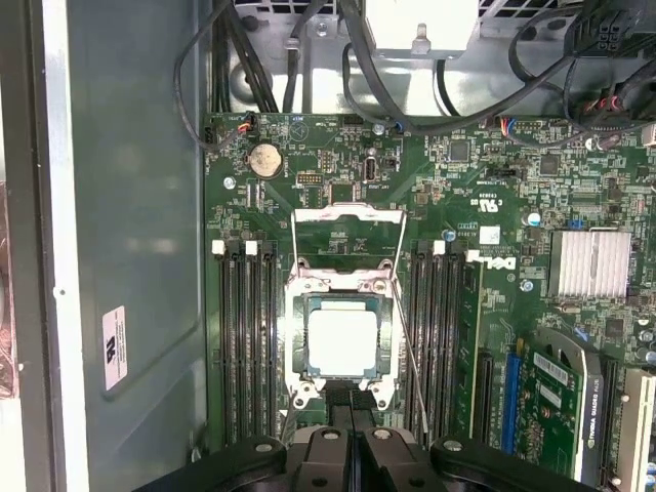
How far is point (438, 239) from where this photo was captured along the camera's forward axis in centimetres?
26.6

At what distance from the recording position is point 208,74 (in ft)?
0.883

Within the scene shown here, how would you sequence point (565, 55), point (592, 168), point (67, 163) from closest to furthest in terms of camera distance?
point (67, 163)
point (565, 55)
point (592, 168)

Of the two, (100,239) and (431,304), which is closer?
(100,239)

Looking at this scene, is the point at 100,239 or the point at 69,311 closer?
the point at 69,311

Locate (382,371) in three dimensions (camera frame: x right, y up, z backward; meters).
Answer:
(0.037, -0.082, -0.275)

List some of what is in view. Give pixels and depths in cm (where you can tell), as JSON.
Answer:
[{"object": "cpu", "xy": [349, 341], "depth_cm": 26.5}, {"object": "load plate", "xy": [347, 212]}, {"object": "thin lever", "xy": [412, 356], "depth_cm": 26.9}, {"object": "motherboard", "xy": [451, 185], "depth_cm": 26.3}, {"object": "socket", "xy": [298, 345], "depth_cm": 27.2}]

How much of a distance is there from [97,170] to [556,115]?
27.4 cm

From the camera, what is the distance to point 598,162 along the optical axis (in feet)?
0.854

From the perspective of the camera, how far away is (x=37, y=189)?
11.6cm

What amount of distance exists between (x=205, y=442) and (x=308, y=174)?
0.642 feet

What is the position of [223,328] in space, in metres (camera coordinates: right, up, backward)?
(-0.069, -0.052, -0.271)

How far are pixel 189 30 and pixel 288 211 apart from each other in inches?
4.74

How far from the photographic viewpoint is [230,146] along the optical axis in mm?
261

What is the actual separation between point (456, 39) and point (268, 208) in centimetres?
14.6

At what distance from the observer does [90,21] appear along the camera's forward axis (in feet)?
0.441

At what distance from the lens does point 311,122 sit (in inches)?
10.22

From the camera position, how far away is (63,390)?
0.122 metres
